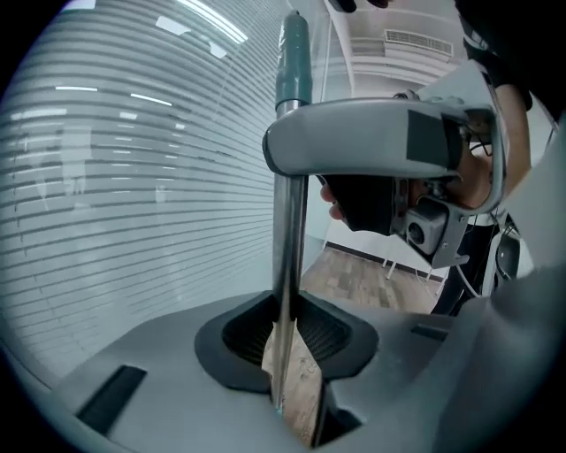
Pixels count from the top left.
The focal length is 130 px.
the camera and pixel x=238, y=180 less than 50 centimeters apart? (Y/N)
Y

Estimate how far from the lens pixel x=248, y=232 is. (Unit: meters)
about 0.436 meters

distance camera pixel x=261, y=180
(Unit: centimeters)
about 41.8 centimeters

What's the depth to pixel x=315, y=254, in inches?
about 57.8 inches

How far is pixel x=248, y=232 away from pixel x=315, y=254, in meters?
about 1.170 meters

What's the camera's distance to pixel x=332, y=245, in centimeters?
about 198.8 centimeters

